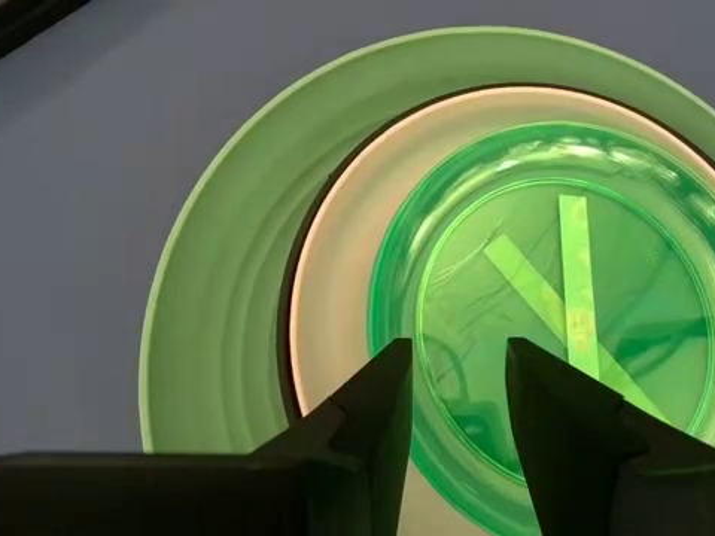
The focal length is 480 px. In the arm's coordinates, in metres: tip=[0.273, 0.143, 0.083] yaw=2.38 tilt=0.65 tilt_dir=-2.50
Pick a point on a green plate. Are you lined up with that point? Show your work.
Green plate: at (210, 392)
Where the gripper would land, going straight down: (417, 380)
Offset right in the image ~ -0.074 m
Offset up in the image ~ -0.005 m
Image right, in the arm's axes = (cos(yaw), sin(yaw)) = (cos(2.38), sin(2.38)) = (-0.724, 0.690)
Image up, in the arm's axes = (-sin(yaw), cos(yaw)) = (-0.690, -0.724)
Move = offset right * image right + offset up * image up = -0.074 * (-0.724, 0.690) + (-0.005) * (-0.690, -0.724) = (0.057, -0.047) m
Target = tip + move = (0.273, 0.143) + (0.057, -0.047) = (0.330, 0.096) m
Distance to move = sqrt(0.057**2 + (-0.047)**2) = 0.074 m
Lined up (within 0.02 m)? 0.074 >= 0.02, so no
